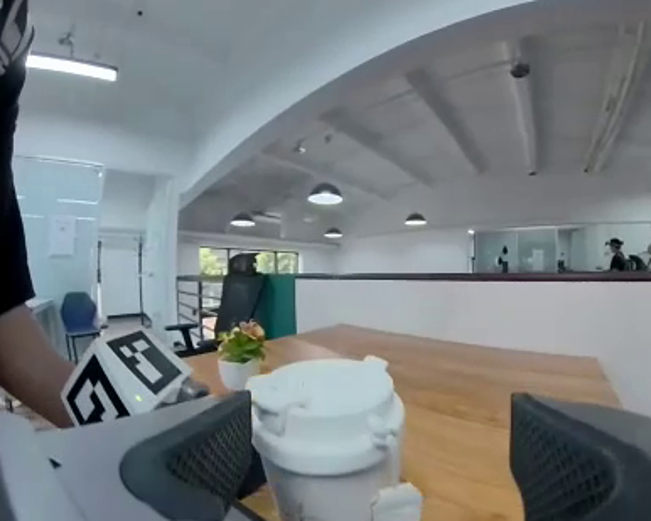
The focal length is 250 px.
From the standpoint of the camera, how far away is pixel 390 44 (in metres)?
1.11

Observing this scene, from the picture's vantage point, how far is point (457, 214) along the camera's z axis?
552.9 centimetres

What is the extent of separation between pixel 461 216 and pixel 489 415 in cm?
606.7

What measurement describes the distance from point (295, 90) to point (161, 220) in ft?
10.25

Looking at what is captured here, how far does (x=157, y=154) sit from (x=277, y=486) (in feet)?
13.82

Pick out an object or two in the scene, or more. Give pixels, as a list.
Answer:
- cup [324, 511]

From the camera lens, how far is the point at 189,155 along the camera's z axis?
3.52m

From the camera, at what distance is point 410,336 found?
0.91 m

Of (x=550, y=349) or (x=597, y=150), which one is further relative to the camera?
(x=597, y=150)

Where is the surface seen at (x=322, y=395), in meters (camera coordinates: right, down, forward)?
(-0.003, 0.068, 0.120)

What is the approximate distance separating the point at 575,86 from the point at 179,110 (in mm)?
5535

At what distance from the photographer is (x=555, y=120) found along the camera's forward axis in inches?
111.64

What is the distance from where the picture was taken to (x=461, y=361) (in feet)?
2.03

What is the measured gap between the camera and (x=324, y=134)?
13.798 feet

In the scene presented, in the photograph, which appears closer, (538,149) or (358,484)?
(358,484)

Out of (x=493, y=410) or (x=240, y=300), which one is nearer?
(x=493, y=410)

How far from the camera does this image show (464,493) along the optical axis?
0.652ft

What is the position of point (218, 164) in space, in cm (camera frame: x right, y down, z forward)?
(-118.1, -103.5, 265.5)
